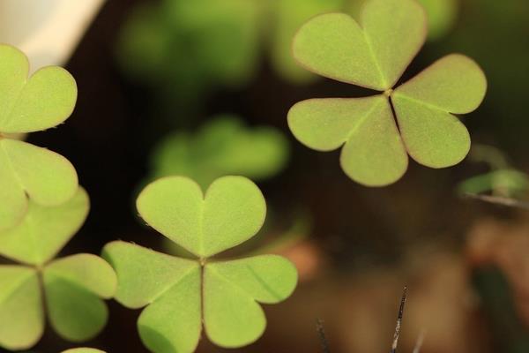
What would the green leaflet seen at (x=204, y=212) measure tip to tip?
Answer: 0.011 metres
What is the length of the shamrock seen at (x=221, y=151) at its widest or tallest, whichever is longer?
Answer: 0.017 metres
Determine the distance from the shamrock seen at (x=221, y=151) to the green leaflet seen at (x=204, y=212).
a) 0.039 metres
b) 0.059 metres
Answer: a) 0.039 metres
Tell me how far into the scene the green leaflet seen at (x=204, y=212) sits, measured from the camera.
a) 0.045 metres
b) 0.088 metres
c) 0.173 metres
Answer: b) 0.088 metres
